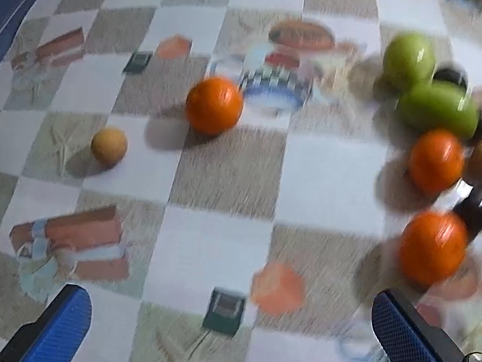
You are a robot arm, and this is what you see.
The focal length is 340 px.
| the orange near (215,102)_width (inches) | 1.5 |
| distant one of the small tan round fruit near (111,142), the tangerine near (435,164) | small tan round fruit |
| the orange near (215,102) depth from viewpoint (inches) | 8.1 |
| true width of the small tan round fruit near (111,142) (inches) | 1.0 |
